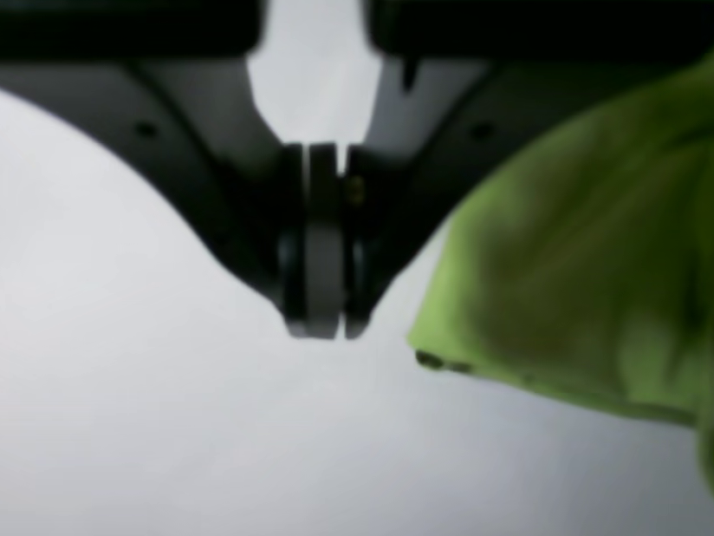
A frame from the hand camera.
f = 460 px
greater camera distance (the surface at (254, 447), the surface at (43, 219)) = the surface at (254, 447)
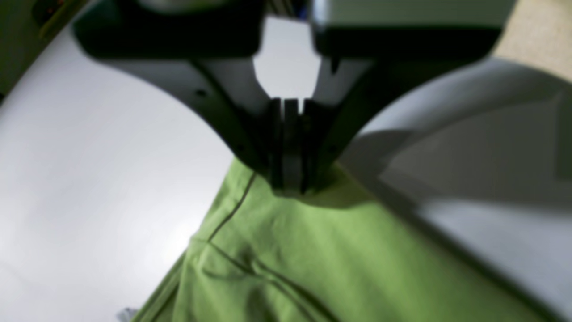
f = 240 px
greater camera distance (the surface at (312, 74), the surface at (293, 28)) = the surface at (293, 28)
